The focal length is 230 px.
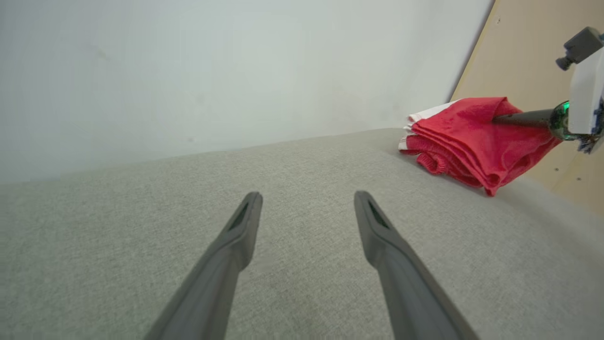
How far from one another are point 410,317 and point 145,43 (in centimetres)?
51.5

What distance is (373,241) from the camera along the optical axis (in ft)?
0.252

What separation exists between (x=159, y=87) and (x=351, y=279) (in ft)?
1.555

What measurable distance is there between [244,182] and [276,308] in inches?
5.22

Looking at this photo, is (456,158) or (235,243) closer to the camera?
(235,243)

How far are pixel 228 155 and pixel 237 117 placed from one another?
0.965 ft

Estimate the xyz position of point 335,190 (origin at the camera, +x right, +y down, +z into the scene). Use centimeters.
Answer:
(3.6, 2.7, 24.5)

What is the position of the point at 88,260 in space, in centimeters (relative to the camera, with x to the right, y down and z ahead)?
(-12.7, 5.7, 13.4)

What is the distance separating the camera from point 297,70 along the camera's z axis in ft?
2.004

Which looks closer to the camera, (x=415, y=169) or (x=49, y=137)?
(x=415, y=169)

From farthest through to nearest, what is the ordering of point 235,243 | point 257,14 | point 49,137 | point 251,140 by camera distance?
point 251,140, point 257,14, point 49,137, point 235,243

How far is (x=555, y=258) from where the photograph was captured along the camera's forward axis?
207mm

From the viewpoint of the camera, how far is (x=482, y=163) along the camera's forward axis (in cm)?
29.4

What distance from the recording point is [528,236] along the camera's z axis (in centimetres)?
23.1

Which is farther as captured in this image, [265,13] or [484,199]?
[265,13]

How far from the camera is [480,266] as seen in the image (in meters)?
0.181

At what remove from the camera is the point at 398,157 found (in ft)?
1.191

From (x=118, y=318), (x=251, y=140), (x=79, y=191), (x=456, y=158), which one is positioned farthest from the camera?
(x=251, y=140)

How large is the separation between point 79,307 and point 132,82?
418 millimetres

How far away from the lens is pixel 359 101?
81.9 cm

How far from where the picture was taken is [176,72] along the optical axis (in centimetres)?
44.7

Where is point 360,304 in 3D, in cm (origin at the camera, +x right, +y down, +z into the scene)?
(3.5, 8.3, 13.6)

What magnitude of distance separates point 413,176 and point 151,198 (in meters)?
0.295
